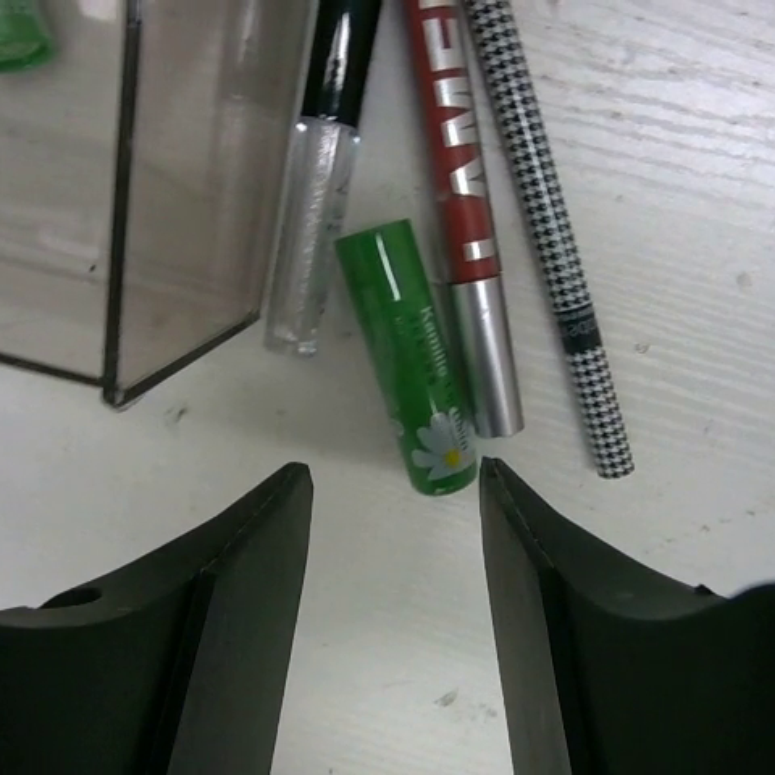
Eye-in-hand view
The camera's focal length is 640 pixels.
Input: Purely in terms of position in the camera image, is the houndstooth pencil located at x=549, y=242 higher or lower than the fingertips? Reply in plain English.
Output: In the camera image, the houndstooth pencil located at x=549, y=242 appears higher than the fingertips.
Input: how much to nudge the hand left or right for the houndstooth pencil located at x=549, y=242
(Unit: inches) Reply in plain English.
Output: Lining my fingers up with the houndstooth pencil located at x=549, y=242 takes a sideways move of 1.4 in right.
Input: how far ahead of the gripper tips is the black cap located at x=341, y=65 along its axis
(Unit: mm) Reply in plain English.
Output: The forward offset of the black cap located at x=341, y=65 from the gripper's fingertips along the gripper's pointing direction is 64 mm.
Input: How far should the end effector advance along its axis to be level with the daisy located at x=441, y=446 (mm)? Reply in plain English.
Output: Along the tool axis, the daisy located at x=441, y=446 sits beyond the tool tip by 8 mm.
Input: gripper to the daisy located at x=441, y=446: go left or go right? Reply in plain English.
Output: For alignment with the daisy located at x=441, y=446, the direction of travel is right.
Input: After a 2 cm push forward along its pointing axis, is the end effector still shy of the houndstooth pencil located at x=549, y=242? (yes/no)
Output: yes
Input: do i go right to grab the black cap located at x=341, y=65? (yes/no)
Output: no
